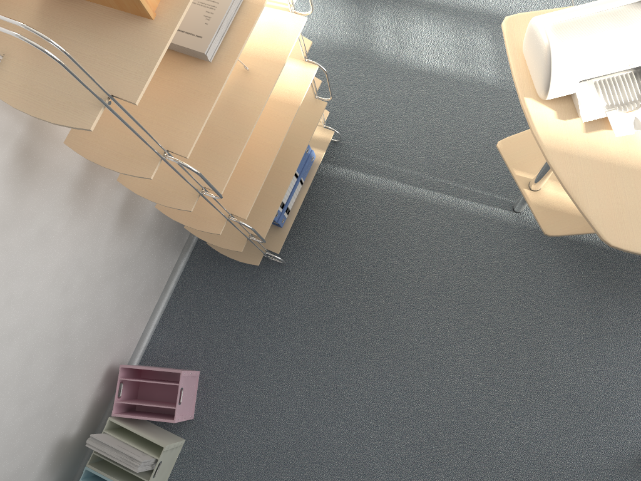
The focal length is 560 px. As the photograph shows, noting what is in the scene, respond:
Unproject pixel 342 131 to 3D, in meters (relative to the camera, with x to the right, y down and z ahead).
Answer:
(0.10, -0.47, 2.39)

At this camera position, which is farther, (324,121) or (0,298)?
(324,121)

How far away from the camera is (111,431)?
2053mm

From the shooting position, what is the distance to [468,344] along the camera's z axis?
2.12 metres

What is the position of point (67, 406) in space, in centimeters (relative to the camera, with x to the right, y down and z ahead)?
(-88, 58, 193)

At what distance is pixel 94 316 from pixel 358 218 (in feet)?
3.50

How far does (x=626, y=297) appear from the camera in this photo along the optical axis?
82.3 inches

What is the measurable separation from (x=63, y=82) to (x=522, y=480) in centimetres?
192

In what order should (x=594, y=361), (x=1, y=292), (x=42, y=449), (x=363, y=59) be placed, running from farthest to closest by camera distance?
1. (x=363, y=59)
2. (x=594, y=361)
3. (x=42, y=449)
4. (x=1, y=292)

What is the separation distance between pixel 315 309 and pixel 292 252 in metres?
0.26

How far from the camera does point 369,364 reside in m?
2.15

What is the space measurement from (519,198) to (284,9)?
1.12 meters

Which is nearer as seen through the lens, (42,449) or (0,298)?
(0,298)

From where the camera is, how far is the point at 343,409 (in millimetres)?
2123

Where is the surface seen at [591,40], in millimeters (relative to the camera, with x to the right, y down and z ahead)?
(689, -507, 1409)

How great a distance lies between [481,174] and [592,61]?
2.85ft

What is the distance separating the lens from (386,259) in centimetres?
224

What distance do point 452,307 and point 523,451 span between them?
1.86ft

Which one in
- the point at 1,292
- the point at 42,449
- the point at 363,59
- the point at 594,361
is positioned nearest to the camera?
the point at 1,292

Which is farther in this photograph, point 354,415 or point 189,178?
point 354,415

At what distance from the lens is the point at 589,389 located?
6.66 feet

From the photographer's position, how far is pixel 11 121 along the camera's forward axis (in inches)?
49.4

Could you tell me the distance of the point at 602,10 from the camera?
1.43 metres
